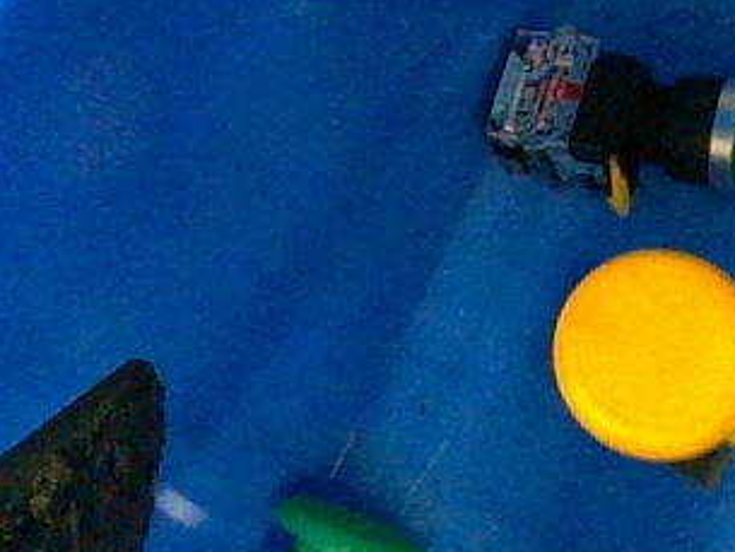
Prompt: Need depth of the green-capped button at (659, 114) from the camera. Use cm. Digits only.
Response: 23.8

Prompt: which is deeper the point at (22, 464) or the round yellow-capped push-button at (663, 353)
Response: round yellow-capped push-button at (663, 353)

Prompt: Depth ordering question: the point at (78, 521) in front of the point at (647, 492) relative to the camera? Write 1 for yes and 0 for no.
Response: 1

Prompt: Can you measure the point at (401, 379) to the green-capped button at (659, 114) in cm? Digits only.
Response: 10.0

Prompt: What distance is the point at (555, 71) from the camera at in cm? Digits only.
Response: 25.3

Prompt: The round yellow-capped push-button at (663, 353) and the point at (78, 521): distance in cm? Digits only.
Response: 13.7

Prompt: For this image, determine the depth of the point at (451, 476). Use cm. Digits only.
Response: 25.6

